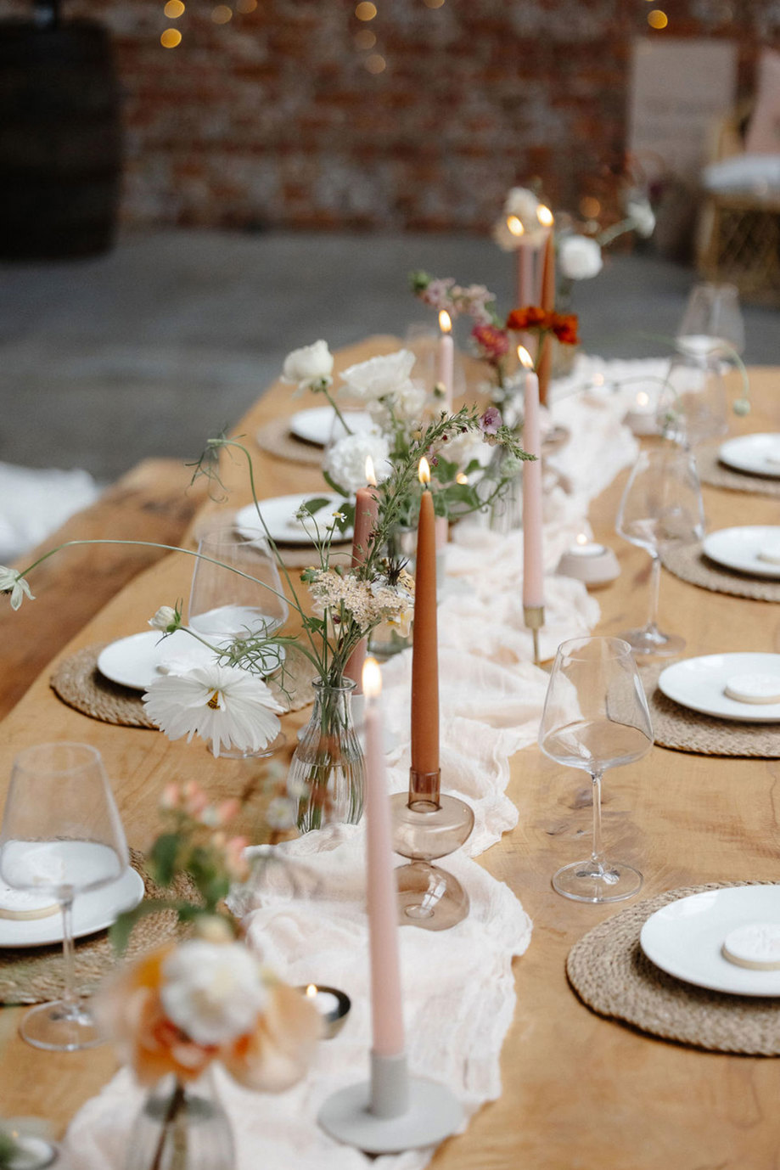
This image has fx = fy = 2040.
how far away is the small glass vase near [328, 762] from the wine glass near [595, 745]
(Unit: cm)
About 24.7 cm
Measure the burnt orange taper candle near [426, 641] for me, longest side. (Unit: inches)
About 10.0 in
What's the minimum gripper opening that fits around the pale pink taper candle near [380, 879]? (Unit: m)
About 0.020 m
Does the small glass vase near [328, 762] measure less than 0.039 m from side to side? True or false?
False
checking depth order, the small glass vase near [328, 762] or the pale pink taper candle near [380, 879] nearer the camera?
The pale pink taper candle
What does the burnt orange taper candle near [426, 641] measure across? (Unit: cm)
About 1.9 cm
